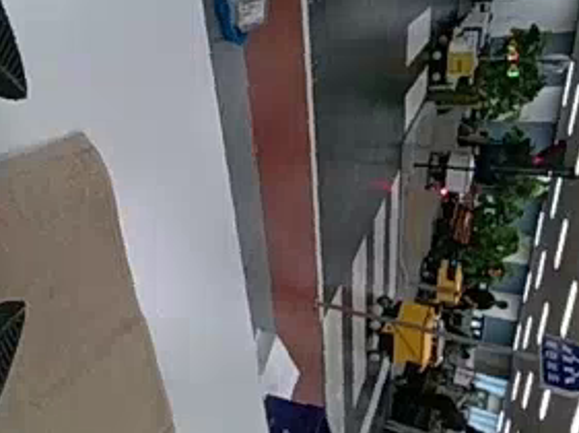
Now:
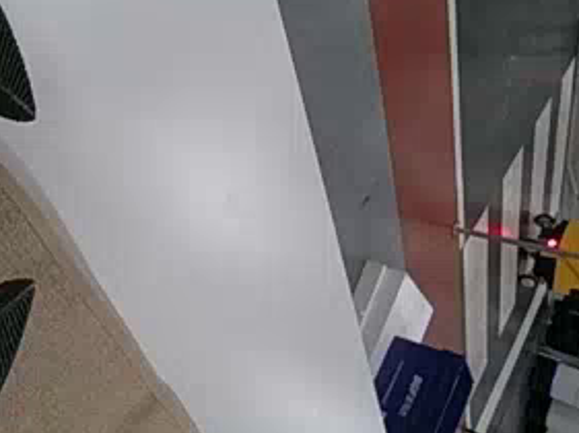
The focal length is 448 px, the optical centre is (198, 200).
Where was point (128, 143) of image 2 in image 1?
[144, 157]
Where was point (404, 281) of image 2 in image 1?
[275, 343]
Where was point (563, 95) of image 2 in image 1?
[393, 199]
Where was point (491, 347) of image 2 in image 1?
[347, 418]
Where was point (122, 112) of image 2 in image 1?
[143, 140]
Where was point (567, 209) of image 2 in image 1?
[401, 293]
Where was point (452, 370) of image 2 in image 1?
[314, 421]
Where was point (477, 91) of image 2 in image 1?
[330, 187]
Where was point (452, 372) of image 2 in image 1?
[314, 423]
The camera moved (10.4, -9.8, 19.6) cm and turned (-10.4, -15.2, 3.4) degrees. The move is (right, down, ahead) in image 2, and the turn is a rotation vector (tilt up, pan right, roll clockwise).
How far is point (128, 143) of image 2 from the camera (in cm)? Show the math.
Match in image 1: (144, 157)
Lens distortion: small
Without the rotation = (144, 157) rotated by (10.4, 15.2, -3.4) degrees = (259, 72)
Shift in x = 259 − 128 = 131 px
Pixels from centre = 259 − 198 = 61 px
Depth = (focal length × move right − pixels from centre × move ahead) ÷ shift = (448 × 10.4 − 61 × 19.6) ÷ 131 = (4659.2 − 1195.6) ÷ 131 = 3463.6 ÷ 131 = 26.4 cm
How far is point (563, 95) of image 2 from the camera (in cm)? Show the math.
Match in image 1: (393, 199)
Lens distortion: too large to triangulate
Depth by eye ≈ 497.1 cm
